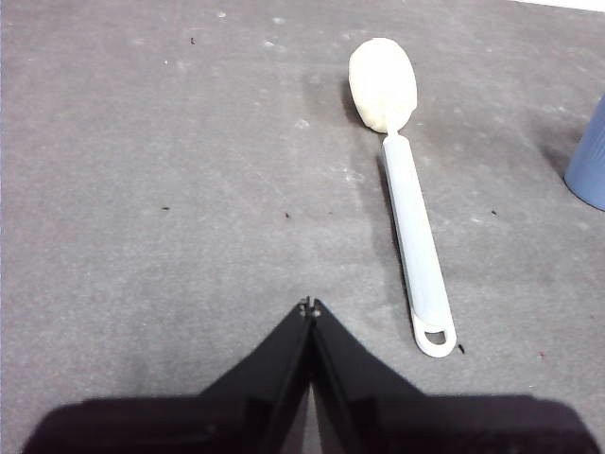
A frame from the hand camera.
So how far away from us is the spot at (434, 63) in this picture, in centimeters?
47.9
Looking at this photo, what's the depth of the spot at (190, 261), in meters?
0.231
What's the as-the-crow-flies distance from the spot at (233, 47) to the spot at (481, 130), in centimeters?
25.3
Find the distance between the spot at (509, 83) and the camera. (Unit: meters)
0.469
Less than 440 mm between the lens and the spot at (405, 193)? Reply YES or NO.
YES.
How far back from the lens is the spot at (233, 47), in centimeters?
43.4
